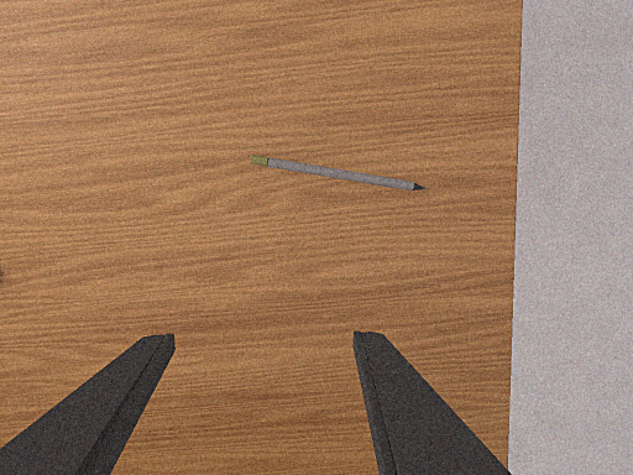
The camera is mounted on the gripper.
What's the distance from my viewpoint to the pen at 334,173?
About 352 millimeters.
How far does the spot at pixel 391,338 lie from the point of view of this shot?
About 403 millimeters.
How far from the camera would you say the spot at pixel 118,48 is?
About 332 millimeters.
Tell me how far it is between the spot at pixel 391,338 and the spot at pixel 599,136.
About 853 millimeters.
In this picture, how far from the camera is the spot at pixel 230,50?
About 332 millimeters.
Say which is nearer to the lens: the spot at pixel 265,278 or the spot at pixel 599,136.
The spot at pixel 265,278.
